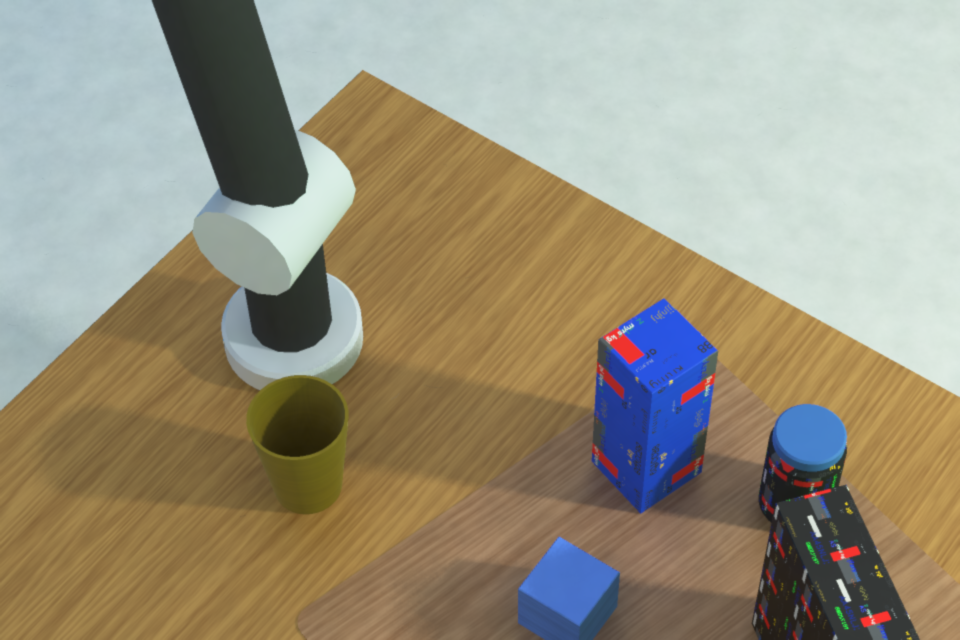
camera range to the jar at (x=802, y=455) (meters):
1.7
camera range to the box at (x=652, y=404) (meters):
1.7
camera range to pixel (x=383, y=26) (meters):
3.1
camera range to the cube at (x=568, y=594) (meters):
1.7
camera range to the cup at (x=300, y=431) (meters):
1.8
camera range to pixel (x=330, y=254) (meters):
2.0
